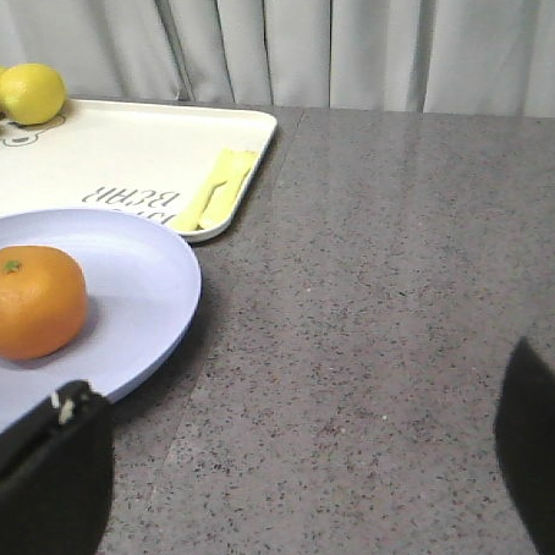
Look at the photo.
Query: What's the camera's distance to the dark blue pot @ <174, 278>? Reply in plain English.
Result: I can't tell, because I don't see any dark blue pot.
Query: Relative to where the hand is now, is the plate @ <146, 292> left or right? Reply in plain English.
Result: Pretty sure it's left.
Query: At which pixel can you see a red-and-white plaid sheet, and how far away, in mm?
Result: I can't find the red-and-white plaid sheet in this picture.
